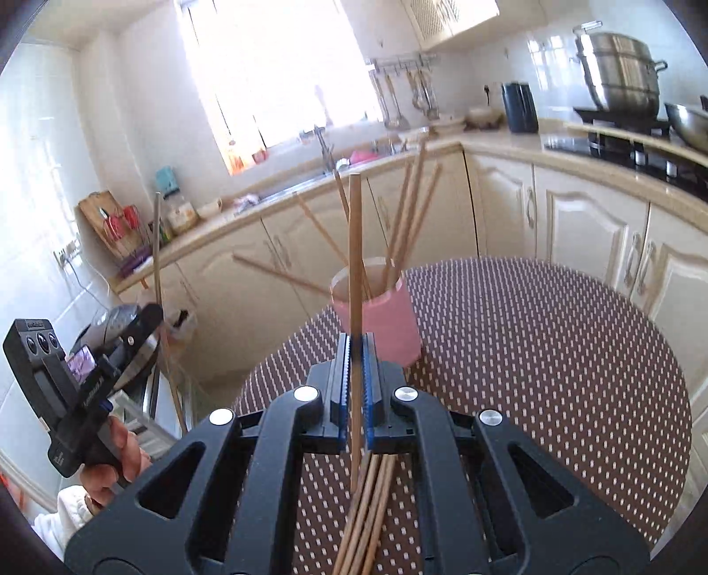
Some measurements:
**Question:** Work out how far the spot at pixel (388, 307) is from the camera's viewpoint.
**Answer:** Approximately 24.6 centimeters

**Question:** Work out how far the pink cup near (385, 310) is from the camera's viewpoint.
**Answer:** Approximately 24.6 centimeters

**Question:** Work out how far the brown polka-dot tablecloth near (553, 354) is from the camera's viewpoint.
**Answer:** Approximately 23.0 centimeters

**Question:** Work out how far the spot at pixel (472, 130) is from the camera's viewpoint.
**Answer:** Approximately 122.1 centimeters

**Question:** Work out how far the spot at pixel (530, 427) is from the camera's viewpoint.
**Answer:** Approximately 17.9 centimeters

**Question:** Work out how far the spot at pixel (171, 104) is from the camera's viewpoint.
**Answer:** Approximately 104.7 centimeters

